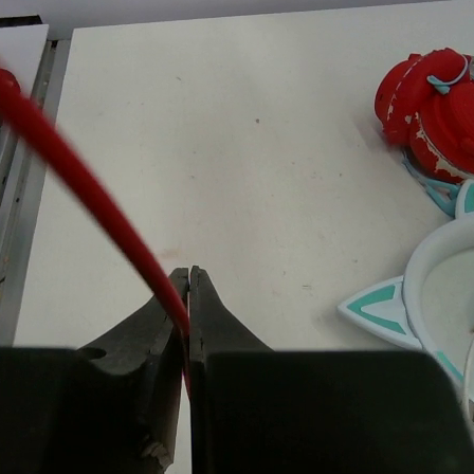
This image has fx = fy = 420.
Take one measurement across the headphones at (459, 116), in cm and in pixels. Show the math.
Real size: about 11.2 cm
Edges: (459, 53), (459, 181)
Apparent size = 181 - 53 = 128 px
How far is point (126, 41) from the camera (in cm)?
54.1
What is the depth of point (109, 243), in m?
0.327
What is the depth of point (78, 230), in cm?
33.6
